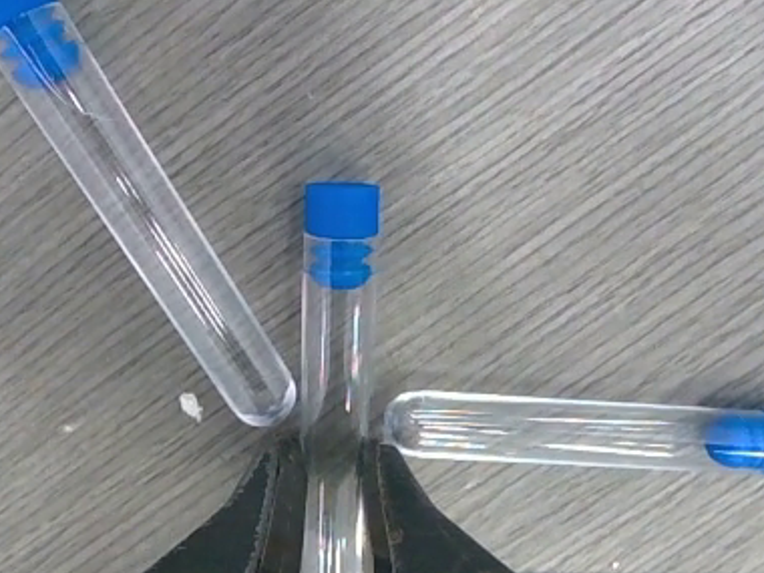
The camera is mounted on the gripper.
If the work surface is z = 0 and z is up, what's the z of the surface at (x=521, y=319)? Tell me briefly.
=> Measured up from the work surface, the surface at (x=521, y=319) is at 0.0 centimeters.
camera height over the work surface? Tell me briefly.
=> The lens's height over the work surface is 14.1 centimeters.
